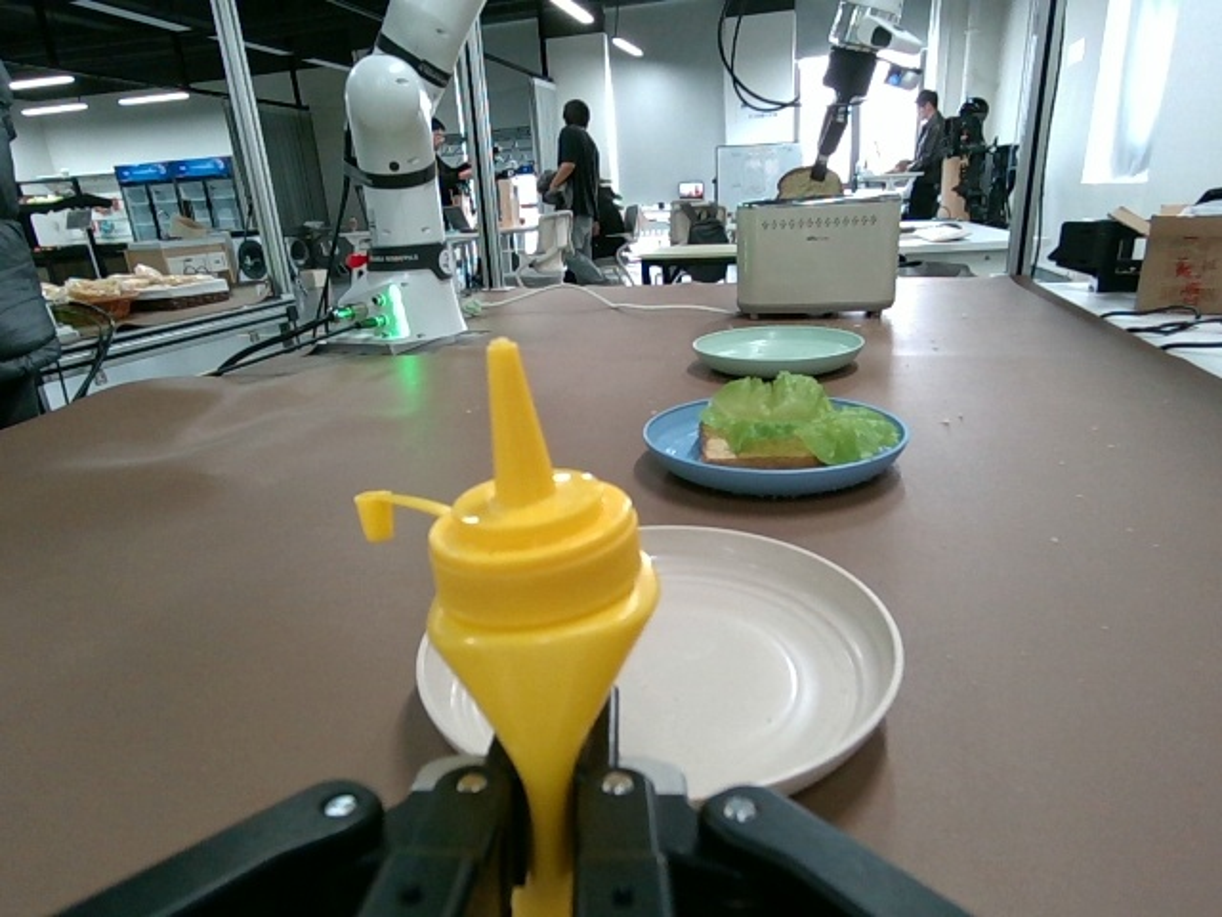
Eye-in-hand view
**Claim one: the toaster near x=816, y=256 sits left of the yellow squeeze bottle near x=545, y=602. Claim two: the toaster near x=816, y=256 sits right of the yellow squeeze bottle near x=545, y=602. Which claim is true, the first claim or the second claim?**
The second claim.

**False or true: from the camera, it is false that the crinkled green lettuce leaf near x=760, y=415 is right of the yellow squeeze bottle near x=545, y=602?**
False.

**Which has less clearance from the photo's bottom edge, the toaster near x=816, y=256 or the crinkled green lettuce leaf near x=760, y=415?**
The crinkled green lettuce leaf.

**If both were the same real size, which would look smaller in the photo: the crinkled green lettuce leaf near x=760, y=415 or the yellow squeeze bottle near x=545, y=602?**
The crinkled green lettuce leaf.

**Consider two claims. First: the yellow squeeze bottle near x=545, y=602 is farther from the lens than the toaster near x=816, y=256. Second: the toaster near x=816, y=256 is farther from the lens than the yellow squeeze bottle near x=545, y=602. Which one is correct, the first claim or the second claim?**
The second claim.

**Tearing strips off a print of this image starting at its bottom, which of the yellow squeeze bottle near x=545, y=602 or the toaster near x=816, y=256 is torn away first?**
The yellow squeeze bottle.

